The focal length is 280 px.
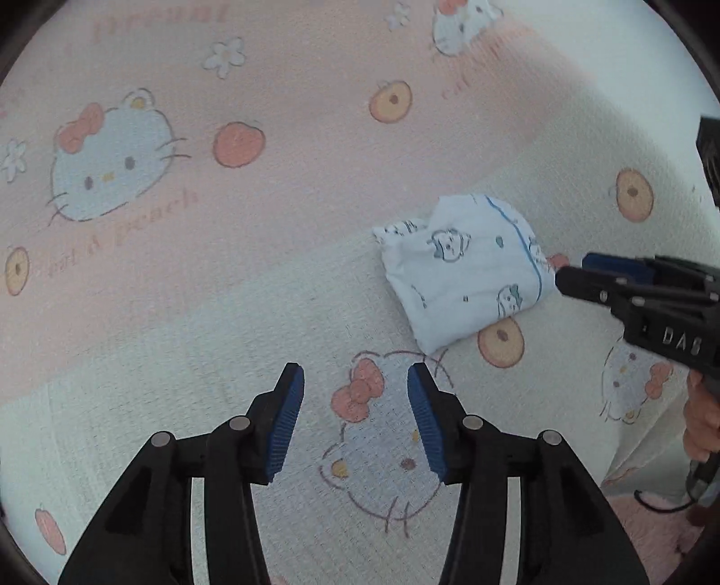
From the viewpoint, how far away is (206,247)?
0.785ft

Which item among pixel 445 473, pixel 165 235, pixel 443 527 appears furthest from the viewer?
pixel 165 235

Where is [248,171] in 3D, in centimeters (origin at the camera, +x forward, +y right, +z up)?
(28.5, -12.5, 15.7)

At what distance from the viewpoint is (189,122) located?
0.245 meters

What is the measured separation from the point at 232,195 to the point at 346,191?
12.9 centimetres

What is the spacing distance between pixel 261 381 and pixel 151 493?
151 mm

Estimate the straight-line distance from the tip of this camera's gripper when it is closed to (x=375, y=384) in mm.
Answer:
84

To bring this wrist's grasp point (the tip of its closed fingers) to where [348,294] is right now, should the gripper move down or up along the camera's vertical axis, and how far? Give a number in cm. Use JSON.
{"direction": "up", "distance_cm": 4.3}

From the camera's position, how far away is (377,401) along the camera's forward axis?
20.2cm

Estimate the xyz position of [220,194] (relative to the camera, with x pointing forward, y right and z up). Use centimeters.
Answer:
(26.7, -14.9, 12.2)

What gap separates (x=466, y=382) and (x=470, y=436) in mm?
159

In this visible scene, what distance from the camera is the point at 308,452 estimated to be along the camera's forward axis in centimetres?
17.6

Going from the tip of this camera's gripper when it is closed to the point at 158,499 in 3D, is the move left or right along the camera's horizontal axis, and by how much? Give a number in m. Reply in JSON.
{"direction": "left", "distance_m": 0.050}

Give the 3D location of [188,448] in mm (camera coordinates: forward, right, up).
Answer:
(69, -53, -47)

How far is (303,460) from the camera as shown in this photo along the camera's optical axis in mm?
173

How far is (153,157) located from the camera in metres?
0.246

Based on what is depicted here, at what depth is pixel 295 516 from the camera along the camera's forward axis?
0.493 feet

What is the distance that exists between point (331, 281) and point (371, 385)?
9.7 centimetres

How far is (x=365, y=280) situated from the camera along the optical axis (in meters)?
0.251

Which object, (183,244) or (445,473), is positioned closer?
(445,473)

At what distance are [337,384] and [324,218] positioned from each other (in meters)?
0.168

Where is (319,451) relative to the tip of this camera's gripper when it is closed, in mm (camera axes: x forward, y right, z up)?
(47, -24, -70)

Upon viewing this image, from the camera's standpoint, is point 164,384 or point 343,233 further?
point 343,233

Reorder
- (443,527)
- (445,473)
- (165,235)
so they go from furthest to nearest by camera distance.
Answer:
(165,235) → (443,527) → (445,473)

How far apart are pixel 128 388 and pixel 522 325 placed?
0.372 meters

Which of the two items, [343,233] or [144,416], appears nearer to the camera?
[144,416]

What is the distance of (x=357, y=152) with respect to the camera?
0.315 meters
